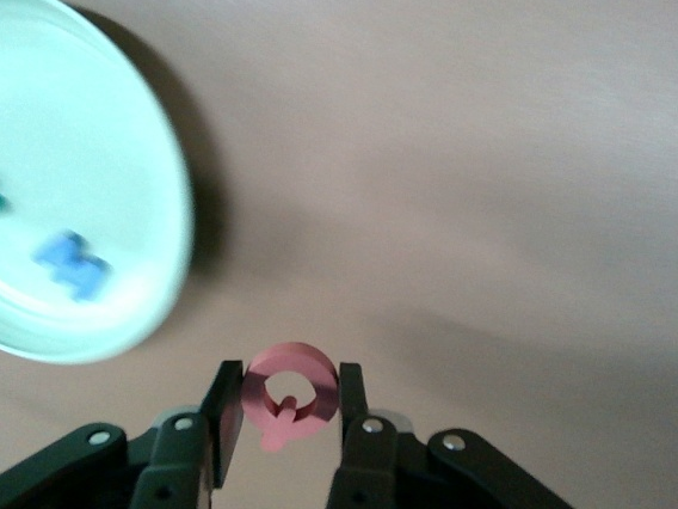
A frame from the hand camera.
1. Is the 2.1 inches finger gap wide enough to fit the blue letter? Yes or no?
yes
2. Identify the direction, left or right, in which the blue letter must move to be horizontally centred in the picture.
right
